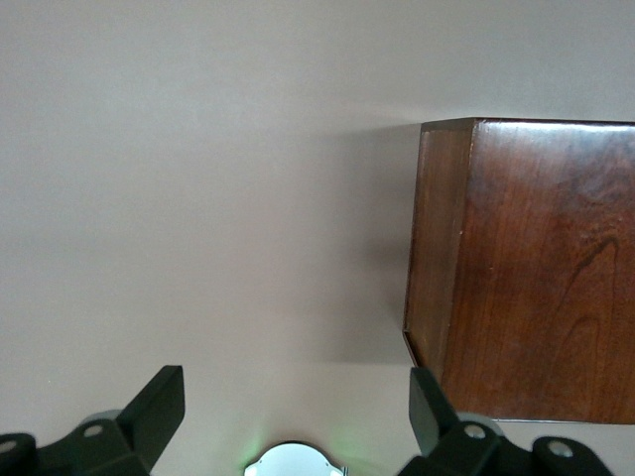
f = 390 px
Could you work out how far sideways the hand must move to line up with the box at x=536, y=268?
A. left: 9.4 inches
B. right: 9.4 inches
B.
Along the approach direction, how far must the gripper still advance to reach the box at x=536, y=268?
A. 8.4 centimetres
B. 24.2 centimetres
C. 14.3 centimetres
B.
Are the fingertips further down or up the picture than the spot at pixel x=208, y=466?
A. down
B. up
B.
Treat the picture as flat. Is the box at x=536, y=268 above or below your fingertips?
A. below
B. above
B.
